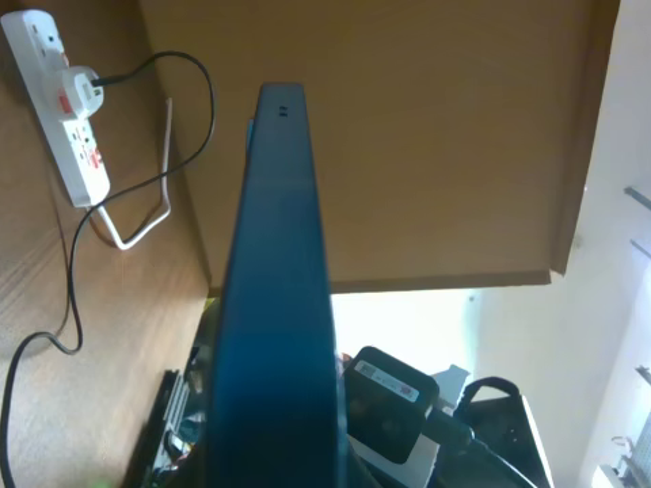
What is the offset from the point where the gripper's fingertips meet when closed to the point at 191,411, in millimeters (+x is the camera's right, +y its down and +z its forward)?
(-224, 258, 652)

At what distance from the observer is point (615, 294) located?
285.4 centimetres

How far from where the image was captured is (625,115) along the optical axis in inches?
92.35

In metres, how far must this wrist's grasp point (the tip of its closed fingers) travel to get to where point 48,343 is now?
0.428

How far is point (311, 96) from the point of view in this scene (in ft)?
2.728

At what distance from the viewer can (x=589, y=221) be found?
2636 millimetres

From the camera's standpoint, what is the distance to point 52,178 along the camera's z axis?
0.452 m

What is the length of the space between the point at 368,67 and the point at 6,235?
64.6cm

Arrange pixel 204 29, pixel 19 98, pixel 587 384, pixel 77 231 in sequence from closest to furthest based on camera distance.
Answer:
pixel 19 98 < pixel 77 231 < pixel 204 29 < pixel 587 384

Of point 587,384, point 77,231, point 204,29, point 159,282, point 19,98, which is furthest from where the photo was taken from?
point 587,384

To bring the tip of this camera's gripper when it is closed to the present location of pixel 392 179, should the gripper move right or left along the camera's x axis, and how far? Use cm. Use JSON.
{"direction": "right", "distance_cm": 14.4}

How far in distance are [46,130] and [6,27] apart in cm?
10.1

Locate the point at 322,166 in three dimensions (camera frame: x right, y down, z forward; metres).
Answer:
(-0.009, -0.158, 0.901)

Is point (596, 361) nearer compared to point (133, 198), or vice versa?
point (133, 198)

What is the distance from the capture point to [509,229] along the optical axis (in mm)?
976

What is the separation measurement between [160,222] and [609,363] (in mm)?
3327

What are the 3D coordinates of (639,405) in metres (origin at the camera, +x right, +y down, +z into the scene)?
(2.018, 1.048, 3.006)

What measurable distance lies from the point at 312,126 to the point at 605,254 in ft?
8.275

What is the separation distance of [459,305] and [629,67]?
1.549 meters

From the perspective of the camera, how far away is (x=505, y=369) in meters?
3.169

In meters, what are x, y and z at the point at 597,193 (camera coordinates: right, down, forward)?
(1.492, -0.280, 2.554)

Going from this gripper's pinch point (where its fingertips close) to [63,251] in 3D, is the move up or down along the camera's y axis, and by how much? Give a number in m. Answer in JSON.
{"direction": "up", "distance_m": 0.026}

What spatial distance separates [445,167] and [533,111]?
18.2cm

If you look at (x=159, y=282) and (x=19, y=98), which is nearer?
(x=19, y=98)

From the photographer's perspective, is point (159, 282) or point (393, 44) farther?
point (393, 44)

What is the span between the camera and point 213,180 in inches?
36.40

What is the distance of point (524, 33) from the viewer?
2.583ft
